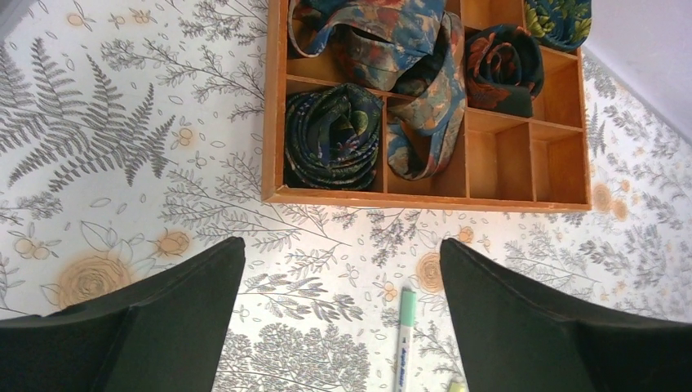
<question>Any idea how far the green cap seen at (407, 309) is from pixel (595, 98)? In inches, please. Format: JSON</question>
<answer>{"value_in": 15.9}</answer>
<question>Any idea how far pixel (149, 259) is from pixel (237, 97)? In inches, please. Format: JSON</question>
<answer>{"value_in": 5.6}</answer>
<question>Any idea how far pixel (654, 74) is from pixel (573, 39)? In inches, please. Format: JSON</question>
<answer>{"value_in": 8.4}</answer>
<question>Any idea how far pixel (450, 108) is from pixel (224, 150)? In inches, please. Format: JSON</question>
<answer>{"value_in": 7.1}</answer>
<question>The green cap seen at (407, 309) is how far from the camera? In inches, please. Format: JSON</question>
<answer>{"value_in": 12.7}</answer>
<question>Depth reading at pixel (573, 39)? In inches, please. Format: JSON</question>
<answer>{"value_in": 15.1}</answer>
